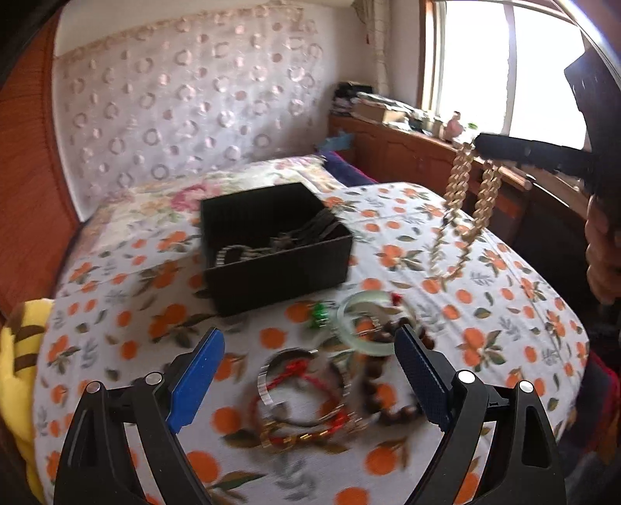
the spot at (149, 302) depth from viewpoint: 0.203 meters
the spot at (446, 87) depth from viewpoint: 1.297 meters
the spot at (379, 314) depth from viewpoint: 0.205 meters
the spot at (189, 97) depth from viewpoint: 1.362 meters
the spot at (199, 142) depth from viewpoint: 1.646 meters
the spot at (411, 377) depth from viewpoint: 0.086 meters
